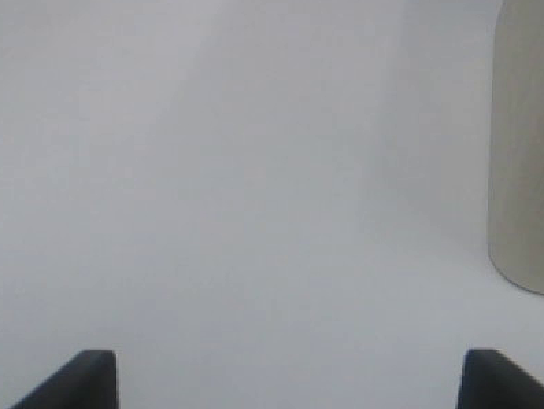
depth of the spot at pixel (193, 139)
508 millimeters
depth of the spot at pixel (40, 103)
518 millimeters
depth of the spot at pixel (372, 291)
432 millimeters
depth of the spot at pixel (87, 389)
101 millimeters
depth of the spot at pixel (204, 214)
462 millimeters
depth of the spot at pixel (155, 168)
486 millimeters
